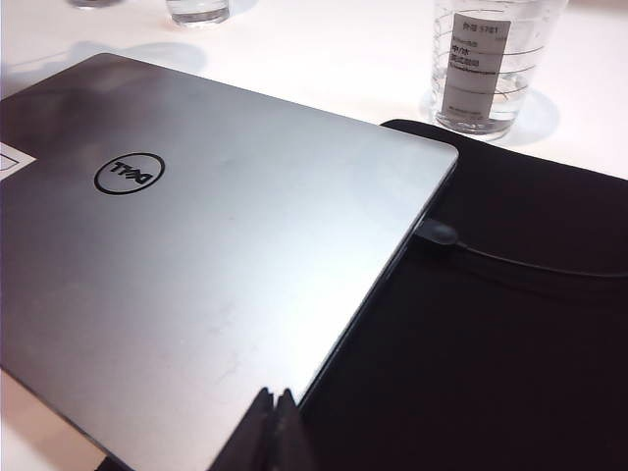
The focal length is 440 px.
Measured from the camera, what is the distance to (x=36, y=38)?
1.565ft

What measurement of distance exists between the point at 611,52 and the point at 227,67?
0.353 metres

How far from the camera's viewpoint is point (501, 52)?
25.9 centimetres

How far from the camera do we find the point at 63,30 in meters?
0.489

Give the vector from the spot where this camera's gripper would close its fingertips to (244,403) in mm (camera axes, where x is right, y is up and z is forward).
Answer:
(-18, -24, 65)

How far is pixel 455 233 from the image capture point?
226 mm

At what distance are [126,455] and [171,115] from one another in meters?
0.222

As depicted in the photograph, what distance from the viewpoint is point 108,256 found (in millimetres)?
213

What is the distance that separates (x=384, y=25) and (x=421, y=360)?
39.5 centimetres

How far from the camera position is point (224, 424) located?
156 mm

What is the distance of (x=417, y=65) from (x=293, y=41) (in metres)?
0.128

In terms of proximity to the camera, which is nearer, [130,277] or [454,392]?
[454,392]

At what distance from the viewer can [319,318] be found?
185 millimetres

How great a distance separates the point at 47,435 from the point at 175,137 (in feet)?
0.584

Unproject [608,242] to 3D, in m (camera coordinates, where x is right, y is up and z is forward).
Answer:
(0.149, -0.005, 0.231)

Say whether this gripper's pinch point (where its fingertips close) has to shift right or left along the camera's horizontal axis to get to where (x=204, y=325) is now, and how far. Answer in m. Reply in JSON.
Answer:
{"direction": "left", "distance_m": 0.039}

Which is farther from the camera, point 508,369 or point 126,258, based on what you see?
point 126,258

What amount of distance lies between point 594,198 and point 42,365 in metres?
0.286

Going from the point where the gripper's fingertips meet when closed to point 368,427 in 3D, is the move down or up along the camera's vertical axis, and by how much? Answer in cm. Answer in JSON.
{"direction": "down", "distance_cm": 3.5}

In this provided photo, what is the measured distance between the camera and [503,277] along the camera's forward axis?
217 mm

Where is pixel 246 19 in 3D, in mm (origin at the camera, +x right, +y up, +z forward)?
(-81, 238, 496)

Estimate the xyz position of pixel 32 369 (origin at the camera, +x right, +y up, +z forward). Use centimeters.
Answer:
(-11.1, -5.2, 17.3)

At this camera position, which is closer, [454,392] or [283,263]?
[454,392]

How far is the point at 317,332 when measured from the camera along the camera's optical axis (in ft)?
0.592

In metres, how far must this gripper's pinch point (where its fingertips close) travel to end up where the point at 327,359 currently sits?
0.081

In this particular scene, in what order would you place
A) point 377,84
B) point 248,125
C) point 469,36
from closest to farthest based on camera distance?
point 469,36 → point 248,125 → point 377,84

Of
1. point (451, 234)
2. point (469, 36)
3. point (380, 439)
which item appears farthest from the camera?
point (469, 36)
